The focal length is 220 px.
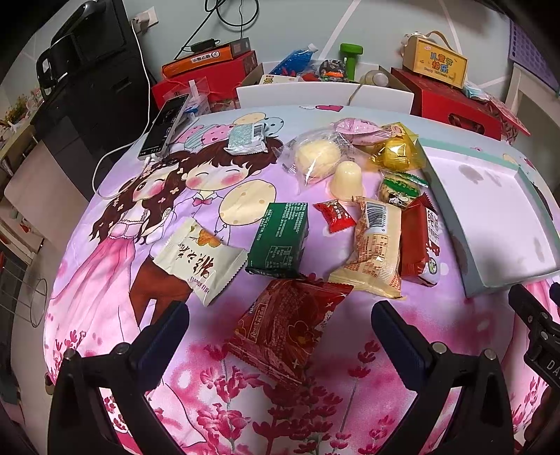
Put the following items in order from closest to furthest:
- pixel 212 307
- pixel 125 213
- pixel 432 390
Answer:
pixel 432 390, pixel 212 307, pixel 125 213

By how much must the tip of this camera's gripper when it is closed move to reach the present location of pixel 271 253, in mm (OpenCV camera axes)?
(-6, -25, 42)

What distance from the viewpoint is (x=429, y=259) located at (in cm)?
14.3

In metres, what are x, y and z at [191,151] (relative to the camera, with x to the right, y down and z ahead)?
(-0.148, -0.151, 0.320)

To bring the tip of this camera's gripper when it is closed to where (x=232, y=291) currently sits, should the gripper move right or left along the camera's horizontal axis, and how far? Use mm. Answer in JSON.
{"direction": "left", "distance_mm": 41}

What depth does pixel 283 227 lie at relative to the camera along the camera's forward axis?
187mm

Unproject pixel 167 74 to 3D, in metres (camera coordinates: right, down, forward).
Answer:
(-0.342, -0.508, 0.441)

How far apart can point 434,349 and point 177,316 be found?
0.371 feet

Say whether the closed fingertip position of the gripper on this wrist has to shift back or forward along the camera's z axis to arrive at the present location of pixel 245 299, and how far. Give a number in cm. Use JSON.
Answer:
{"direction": "forward", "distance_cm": 5.1}

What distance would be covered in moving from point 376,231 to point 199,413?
213mm

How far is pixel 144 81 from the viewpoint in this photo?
418 mm

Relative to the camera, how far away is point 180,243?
205 mm

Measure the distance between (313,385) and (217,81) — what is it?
676 millimetres

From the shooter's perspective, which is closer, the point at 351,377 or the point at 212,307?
the point at 351,377

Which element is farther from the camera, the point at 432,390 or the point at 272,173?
the point at 272,173

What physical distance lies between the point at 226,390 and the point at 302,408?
6.3 centimetres

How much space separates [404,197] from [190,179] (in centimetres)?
27.2

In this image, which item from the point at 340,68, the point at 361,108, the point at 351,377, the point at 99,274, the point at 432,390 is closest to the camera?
the point at 432,390

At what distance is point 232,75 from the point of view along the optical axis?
0.448 meters

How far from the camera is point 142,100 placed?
43.5cm

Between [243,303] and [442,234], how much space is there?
221mm

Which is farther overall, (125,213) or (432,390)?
(125,213)

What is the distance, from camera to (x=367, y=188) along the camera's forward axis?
234 mm

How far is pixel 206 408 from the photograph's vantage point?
13.1 centimetres

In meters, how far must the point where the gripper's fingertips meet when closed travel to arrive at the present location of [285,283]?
0.022

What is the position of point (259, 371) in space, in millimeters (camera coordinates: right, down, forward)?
(-16, 102, 147)

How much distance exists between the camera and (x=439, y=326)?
141mm
